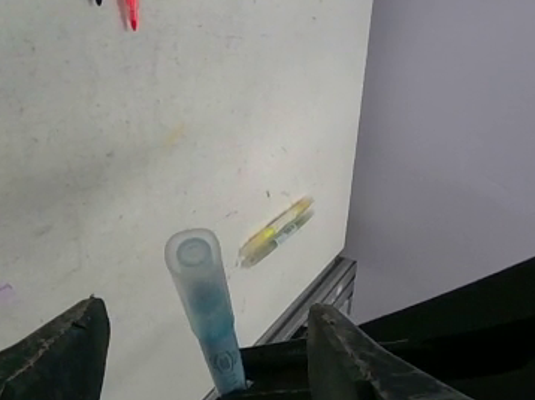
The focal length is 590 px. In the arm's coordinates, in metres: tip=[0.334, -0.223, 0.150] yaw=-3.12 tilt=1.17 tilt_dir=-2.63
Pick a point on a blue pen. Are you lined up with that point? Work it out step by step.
Blue pen: pixel (193, 251)
Going straight down, the gripper lands at: (205, 314)
Offset right in the image ≈ -0.008 m
Offset up in the image ≈ 0.022 m
Image right, in the arm's axes = (cos(yaw), sin(yaw)) = (cos(-3.12), sin(-3.12)) = (-1.000, -0.022)
Image up, in the arm's axes = (-sin(yaw), cos(yaw)) = (0.022, -1.000)
Move = offset right × image right + offset up × image up = -0.008 × (-1.000, -0.022) + 0.022 × (0.022, -1.000) = (0.008, -0.022) m
Target = tip + move = (0.334, -0.223) + (0.008, -0.022) = (0.342, -0.245) m
Distance to move = √(0.008² + (-0.022)²) = 0.023 m
Lined up (within 0.02 m)? 0.023 ≥ 0.02, so no
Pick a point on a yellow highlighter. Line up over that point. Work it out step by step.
Yellow highlighter: pixel (259, 247)
Going straight down, the gripper lands at: (205, 314)
Offset right in the image ≈ 0.331 m
Offset up in the image ≈ -0.142 m (measured in the arm's xy plane; from this camera angle, the point appears above the landing spot)
Image right, in the arm's axes = (cos(yaw), sin(yaw)) = (cos(-3.12), sin(-3.12)) = (-1.000, -0.022)
Image up, in the arm's axes = (-sin(yaw), cos(yaw)) = (0.022, -1.000)
Move = offset right × image right + offset up × image up = 0.331 × (-1.000, -0.022) + (-0.142) × (0.022, -1.000) = (-0.334, 0.135) m
Target = tip + move = (0.334, -0.223) + (-0.334, 0.135) = (0.000, -0.088) m
Distance to move = √((-0.334)² + 0.135²) = 0.360 m
Lined up to begin with (within 0.02 m)? 0.360 ≥ 0.02, so no
